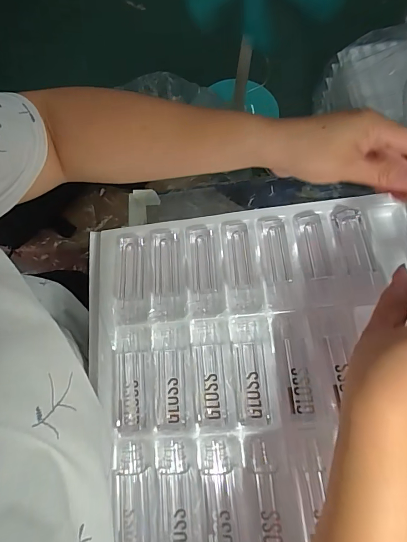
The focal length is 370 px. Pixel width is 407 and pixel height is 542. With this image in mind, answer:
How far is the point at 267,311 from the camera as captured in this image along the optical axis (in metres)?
0.33

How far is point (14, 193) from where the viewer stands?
0.908 ft

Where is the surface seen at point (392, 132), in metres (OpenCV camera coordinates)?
(0.135, -0.102, 0.254)

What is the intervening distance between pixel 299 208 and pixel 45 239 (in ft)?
1.94

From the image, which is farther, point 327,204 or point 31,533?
point 327,204

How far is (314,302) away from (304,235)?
62mm

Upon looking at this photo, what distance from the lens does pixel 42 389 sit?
22.2cm

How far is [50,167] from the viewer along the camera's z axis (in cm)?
30.3

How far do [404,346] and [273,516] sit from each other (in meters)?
0.16

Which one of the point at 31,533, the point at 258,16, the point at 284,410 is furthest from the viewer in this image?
the point at 258,16

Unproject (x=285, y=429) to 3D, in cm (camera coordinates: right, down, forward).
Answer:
(6.1, 11.2, 31.2)

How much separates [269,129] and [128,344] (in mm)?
221

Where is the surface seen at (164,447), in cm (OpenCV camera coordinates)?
(-3.2, 13.3, 32.9)

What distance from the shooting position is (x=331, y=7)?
2.538ft

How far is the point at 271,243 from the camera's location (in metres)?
0.35

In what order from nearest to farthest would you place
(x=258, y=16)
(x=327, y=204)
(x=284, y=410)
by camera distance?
(x=284, y=410), (x=327, y=204), (x=258, y=16)

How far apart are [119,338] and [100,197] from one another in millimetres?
540

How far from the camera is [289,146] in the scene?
0.26 m

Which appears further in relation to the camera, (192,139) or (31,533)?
(192,139)

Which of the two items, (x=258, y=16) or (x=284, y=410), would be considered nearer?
(x=284, y=410)

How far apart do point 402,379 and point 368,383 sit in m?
0.02

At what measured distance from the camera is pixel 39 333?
0.767ft

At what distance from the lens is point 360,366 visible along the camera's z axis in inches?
9.59
